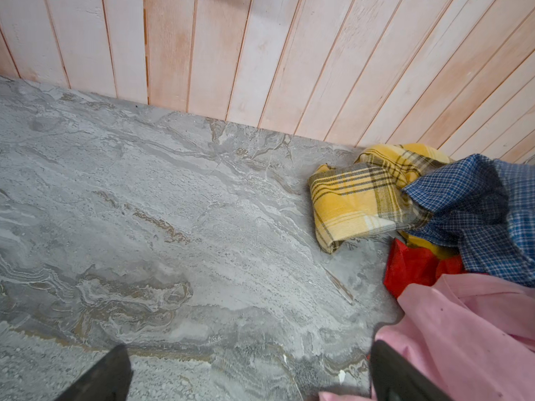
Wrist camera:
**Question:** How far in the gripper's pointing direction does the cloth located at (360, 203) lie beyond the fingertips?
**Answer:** 23.1 cm

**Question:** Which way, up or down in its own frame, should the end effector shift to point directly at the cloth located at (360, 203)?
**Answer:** down

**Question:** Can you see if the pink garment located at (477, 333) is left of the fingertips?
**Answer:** no

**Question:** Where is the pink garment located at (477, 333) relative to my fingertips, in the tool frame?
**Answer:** 20.0 cm right; 9.0 cm down; 8.2 cm forward

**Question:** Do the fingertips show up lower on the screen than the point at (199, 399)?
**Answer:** no

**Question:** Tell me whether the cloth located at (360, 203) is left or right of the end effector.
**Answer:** right

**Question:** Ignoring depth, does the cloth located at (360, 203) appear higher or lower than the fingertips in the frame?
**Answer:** higher

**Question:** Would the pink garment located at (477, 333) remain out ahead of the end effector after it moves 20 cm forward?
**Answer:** no

